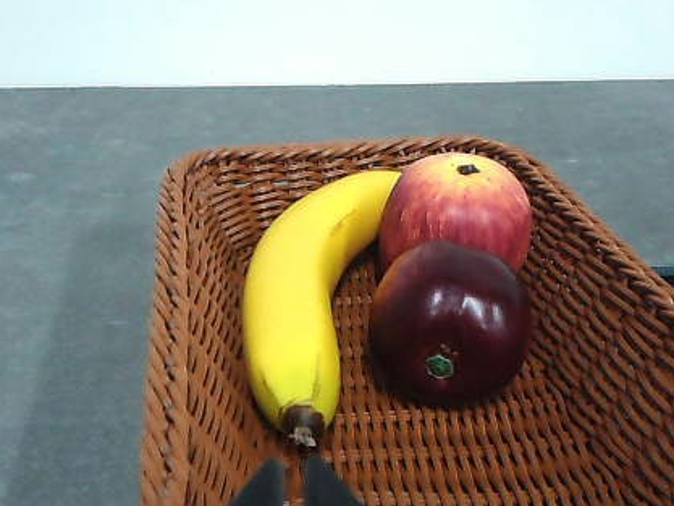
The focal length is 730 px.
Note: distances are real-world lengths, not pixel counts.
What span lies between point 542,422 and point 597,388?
0.03 meters

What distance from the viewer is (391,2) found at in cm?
71.9

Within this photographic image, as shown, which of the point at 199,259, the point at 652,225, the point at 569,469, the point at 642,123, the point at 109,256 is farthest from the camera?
the point at 642,123

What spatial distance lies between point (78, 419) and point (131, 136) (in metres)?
0.35

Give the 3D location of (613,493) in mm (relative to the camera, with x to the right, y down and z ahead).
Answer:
(100, 87, 267)

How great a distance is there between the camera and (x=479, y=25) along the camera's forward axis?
0.74 meters

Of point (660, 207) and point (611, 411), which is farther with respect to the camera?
point (660, 207)

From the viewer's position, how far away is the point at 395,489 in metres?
0.26

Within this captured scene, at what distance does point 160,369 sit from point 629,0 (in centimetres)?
67.2

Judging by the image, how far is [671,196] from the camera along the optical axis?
0.53 meters

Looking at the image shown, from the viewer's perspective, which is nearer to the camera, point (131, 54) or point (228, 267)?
point (228, 267)

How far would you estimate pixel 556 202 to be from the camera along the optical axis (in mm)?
359

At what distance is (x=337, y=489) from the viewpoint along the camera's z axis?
10.6cm

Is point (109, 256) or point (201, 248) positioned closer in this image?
point (201, 248)

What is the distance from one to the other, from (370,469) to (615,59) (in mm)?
628

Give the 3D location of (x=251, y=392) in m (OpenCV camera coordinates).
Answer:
(-0.035, 0.057, 0.296)

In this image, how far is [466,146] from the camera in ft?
1.38

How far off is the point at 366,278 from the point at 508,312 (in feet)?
0.39

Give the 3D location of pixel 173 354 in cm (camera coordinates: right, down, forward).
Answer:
(-5.5, 3.4, 24.4)

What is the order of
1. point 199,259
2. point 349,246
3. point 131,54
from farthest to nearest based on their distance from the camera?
point 131,54 → point 349,246 → point 199,259

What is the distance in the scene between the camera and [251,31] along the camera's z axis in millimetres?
714

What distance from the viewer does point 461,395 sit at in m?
0.29

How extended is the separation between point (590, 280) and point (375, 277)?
0.11 m
